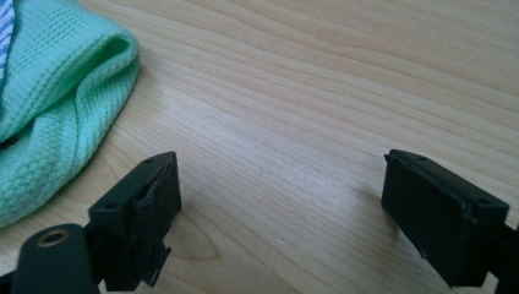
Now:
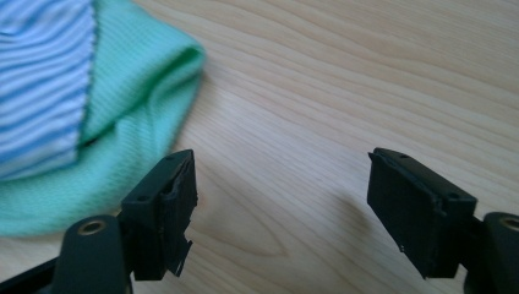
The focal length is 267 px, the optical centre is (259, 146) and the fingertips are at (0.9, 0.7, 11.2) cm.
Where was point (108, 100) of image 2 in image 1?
[23, 95]
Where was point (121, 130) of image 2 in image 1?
[37, 128]
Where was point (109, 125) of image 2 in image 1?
[27, 124]
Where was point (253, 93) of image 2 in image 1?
[194, 86]
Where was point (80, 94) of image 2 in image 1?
out of view
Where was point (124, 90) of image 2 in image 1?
[41, 84]
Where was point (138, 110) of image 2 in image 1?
[63, 107]
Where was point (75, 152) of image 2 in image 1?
out of view
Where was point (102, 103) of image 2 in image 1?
[15, 99]
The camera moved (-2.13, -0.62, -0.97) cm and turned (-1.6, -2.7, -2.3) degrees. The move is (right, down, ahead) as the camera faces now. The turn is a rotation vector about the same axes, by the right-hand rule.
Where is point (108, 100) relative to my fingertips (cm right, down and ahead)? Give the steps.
In image 1: (23, 95)
Lens distortion: small
With the camera's turn undone = (23, 95) rotated by (1.6, 2.7, 2.3) degrees = (45, 80)
Disparity in x = 45 − 108 = -63 px
Pixels from centre = 45 − 259 = -214 px
Depth = (focal length × move right − pixels from centre × move ahead) ÷ disparity = (267 × (-2.13) − (-214) × (-0.97)) ÷ (-63) = (-568.71 − 207.58) ÷ (-63) = -776.29 ÷ (-63) = 12.3 cm
Right of the camera = (x − centre x) × depth ÷ focal length = (108 − 259) × 12.3 ÷ 267 = -7.0 cm
Down from the camera = (y − centre y) × depth ÷ focal length = (100 − 146) × 12.3 ÷ 267 = -2.1 cm
From the fingertips = (right, down, depth) − fingertips = (-7.0, -2.1, 12.3) − (0.9, 0.7, 11.2) = (-7.9, -2.8, 1.1) cm
Would closing now pinch that exact spot? no
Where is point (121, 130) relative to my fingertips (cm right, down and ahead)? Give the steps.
In image 1: (37, 128)
Lens distortion: small
With the camera's turn undone = (37, 128) rotated by (1.6, 2.7, 2.3) degrees = (58, 113)
Disparity in x = 58 − 121 = -63 px
Pixels from centre = 58 − 259 = -201 px
Depth = (focal length × move right − pixels from centre × move ahead) ÷ disparity = (267 × (-2.13) − (-201) × (-0.97)) ÷ (-63) = (-568.71 − 194.97) ÷ (-63) = -763.68 ÷ (-63) = 12.1 cm
Right of the camera = (x − centre x) × depth ÷ focal length = (121 − 259) × 12.1 ÷ 267 = -6.3 cm
Down from the camera = (y − centre y) × depth ÷ focal length = (130 − 146) × 12.1 ÷ 267 = -0.7 cm
From the fingertips = (right, down, depth) − fingertips = (-6.3, -0.7, 12.1) − (0.9, 0.7, 11.2) = (-7.2, -1.4, 0.9) cm
Would closing now pinch that exact spot? no
